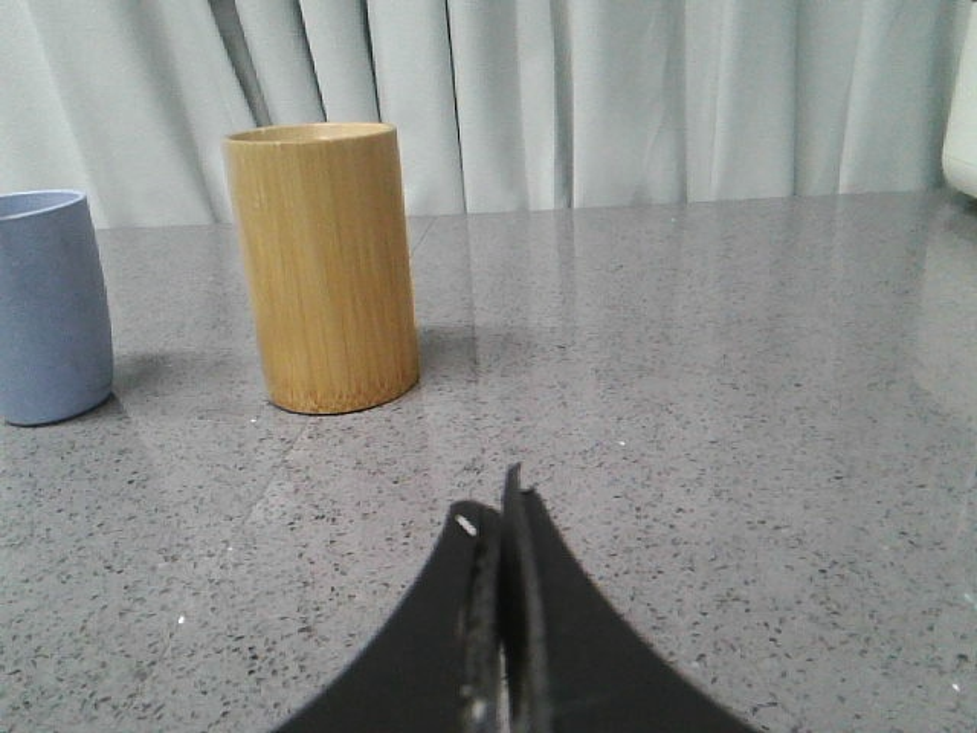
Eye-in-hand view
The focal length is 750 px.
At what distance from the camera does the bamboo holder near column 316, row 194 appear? The camera is 32.7 centimeters from the bamboo holder near column 316, row 194.
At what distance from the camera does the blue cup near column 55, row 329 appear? The camera is 36.1 centimeters from the blue cup near column 55, row 329.
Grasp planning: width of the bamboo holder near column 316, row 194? Looks like 7.6 centimeters.
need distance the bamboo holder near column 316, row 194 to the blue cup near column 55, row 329 Around 14.7 centimeters, point to point.
